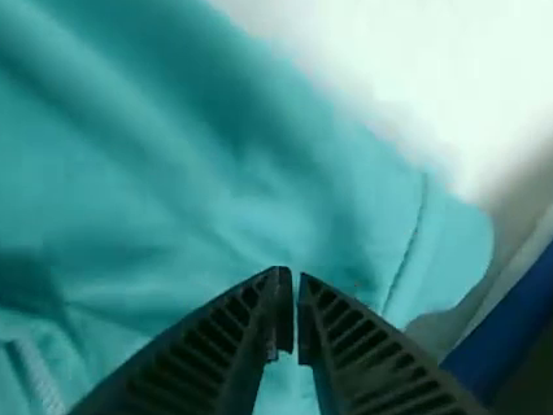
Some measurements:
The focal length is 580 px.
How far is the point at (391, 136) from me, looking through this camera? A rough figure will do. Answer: 17 cm
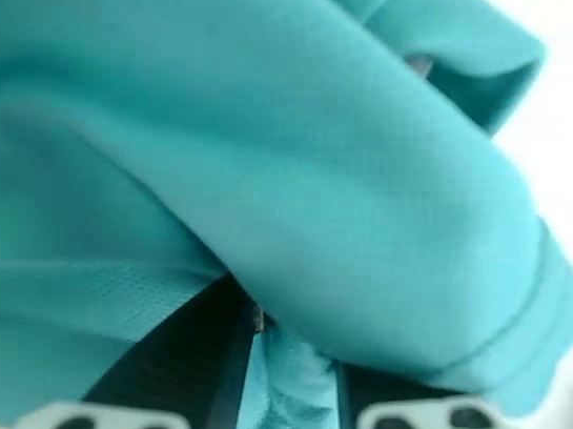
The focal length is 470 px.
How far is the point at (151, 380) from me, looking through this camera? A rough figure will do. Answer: 9 cm
